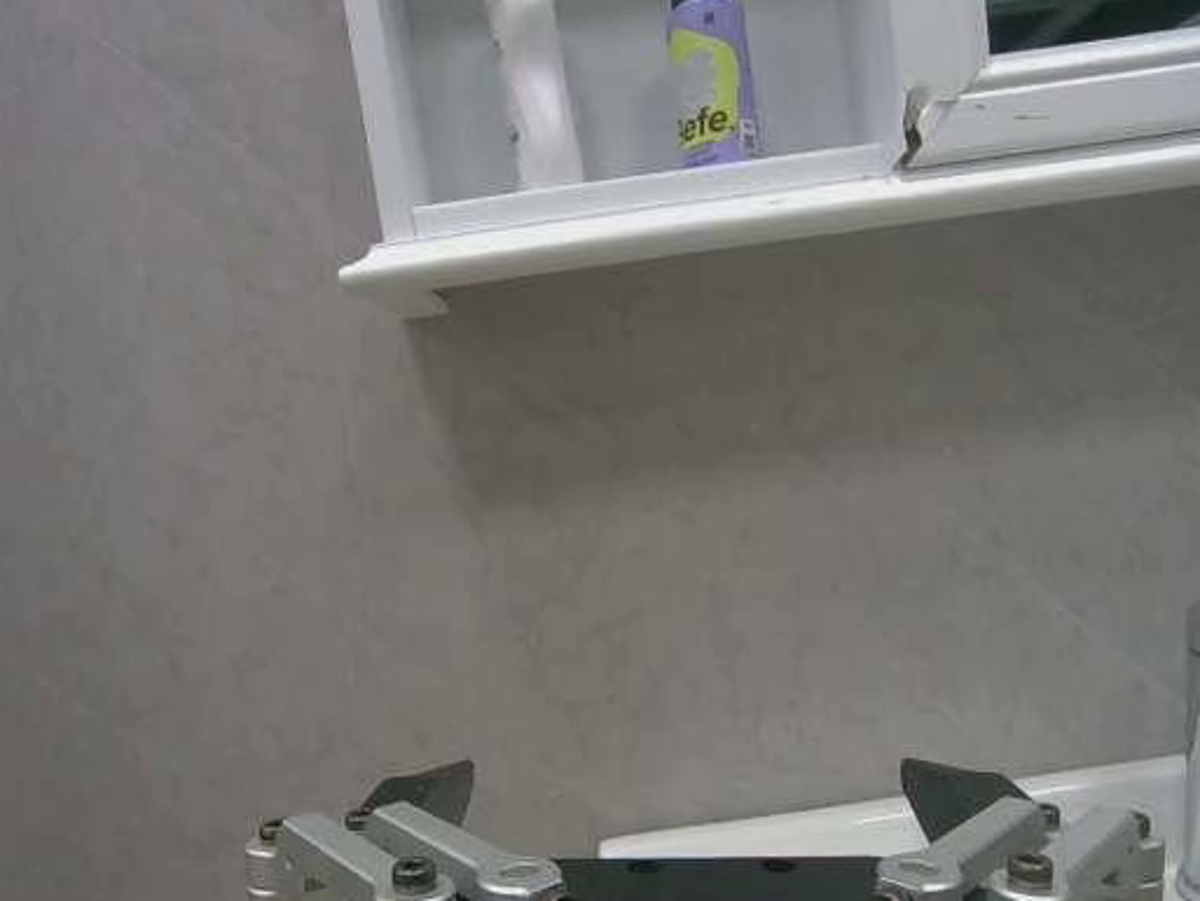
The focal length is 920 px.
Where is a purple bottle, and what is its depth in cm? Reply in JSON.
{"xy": [709, 33], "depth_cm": 49.9}
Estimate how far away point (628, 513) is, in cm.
61.1
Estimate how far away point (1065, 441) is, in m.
0.608
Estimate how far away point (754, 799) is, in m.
0.643
